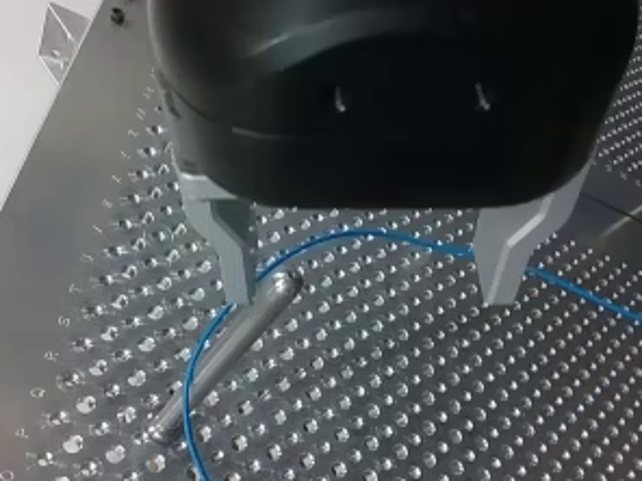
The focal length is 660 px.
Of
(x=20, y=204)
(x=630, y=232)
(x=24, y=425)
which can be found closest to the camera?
(x=24, y=425)

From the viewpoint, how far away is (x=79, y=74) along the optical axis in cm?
43.1

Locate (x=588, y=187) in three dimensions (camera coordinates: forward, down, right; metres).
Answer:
(0.643, -0.051, 0.259)

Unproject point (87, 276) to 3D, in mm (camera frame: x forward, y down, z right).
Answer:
(359, 20, -127)

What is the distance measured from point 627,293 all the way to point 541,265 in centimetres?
9.7

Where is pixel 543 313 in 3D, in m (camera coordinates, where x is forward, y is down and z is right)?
(0.515, 0.057, 0.174)

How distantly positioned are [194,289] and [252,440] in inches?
3.70

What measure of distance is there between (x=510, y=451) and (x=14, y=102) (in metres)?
0.382

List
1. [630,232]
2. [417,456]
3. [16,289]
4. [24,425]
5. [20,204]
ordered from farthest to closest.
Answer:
[630,232] → [417,456] → [20,204] → [16,289] → [24,425]

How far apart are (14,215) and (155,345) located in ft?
0.341

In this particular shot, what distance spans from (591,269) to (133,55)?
410 millimetres

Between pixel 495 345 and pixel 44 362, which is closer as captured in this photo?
pixel 44 362

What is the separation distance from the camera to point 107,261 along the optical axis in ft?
1.210

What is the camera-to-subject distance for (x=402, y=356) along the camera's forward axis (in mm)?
429

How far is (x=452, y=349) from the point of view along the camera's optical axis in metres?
0.453

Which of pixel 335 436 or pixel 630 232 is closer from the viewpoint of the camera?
pixel 335 436

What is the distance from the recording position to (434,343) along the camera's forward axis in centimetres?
44.7

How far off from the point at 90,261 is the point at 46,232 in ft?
0.090

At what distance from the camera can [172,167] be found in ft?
1.393

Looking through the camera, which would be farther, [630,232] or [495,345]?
[630,232]

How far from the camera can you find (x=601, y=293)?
1.844 ft

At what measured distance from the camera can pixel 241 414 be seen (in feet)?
1.170

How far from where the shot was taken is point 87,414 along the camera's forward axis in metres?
0.321
